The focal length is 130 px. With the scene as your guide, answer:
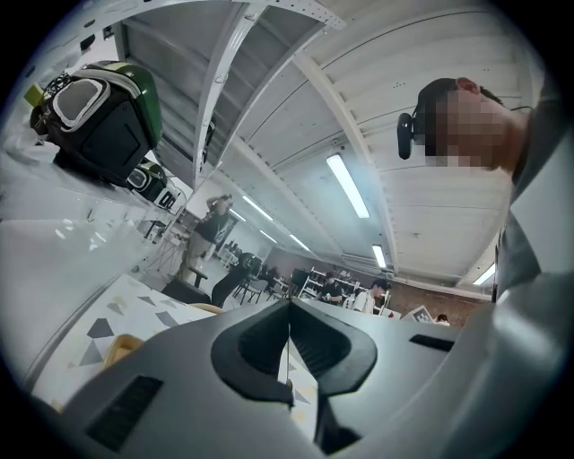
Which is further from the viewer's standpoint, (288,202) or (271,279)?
(271,279)

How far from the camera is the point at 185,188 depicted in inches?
158.01

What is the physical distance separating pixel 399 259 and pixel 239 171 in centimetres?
519.2

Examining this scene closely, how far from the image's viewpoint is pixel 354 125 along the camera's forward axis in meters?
1.218

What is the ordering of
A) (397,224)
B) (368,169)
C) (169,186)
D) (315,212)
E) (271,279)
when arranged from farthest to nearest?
(271,279) → (315,212) → (397,224) → (368,169) → (169,186)

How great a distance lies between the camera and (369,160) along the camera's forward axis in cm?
145.5

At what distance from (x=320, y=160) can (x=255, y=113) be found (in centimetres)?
130.4

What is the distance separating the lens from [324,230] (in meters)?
3.990

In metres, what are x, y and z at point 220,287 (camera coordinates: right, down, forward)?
(-0.692, 0.601, 1.272)

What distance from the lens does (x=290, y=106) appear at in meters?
1.435

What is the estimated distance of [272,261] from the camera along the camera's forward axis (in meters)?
4.805

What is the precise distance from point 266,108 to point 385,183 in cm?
208.3

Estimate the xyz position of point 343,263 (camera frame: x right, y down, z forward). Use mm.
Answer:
(2082, 1230, 4719)

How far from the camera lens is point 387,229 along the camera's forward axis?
7.352 ft

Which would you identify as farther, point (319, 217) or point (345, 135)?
point (319, 217)

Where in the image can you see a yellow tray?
(121,346)

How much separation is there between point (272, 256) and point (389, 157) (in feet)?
14.321

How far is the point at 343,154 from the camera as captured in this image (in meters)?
1.723
